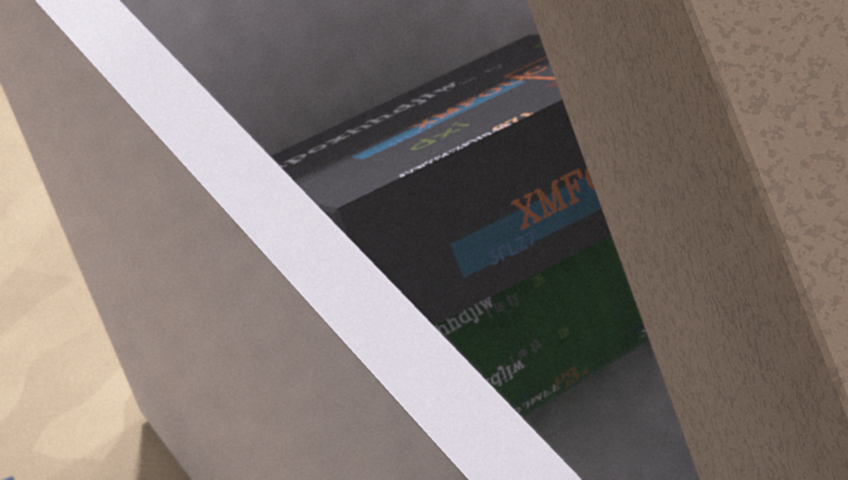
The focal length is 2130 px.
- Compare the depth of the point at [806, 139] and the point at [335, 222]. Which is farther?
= point at [335, 222]
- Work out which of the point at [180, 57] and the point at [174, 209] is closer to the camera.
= point at [174, 209]
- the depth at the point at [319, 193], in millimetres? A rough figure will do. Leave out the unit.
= 412
